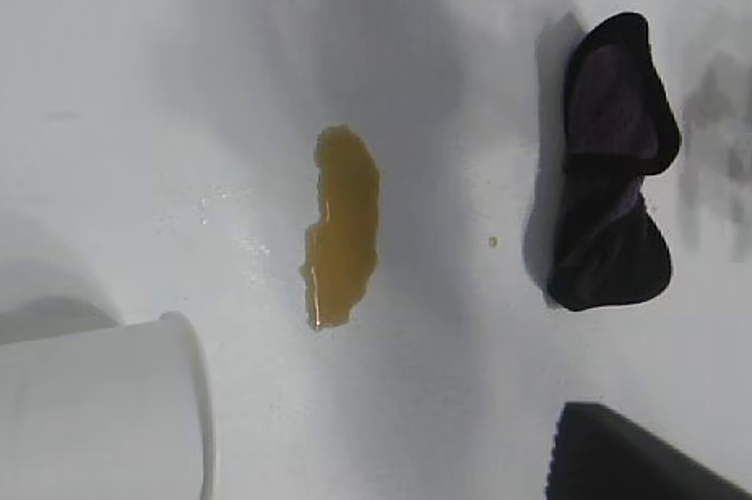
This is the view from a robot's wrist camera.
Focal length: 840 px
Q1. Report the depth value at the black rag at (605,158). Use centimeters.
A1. Its depth is about 33.6 cm.

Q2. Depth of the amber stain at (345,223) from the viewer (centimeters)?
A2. Around 31.4 cm.

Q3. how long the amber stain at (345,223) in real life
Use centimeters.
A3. I'd guess 7.3 cm.

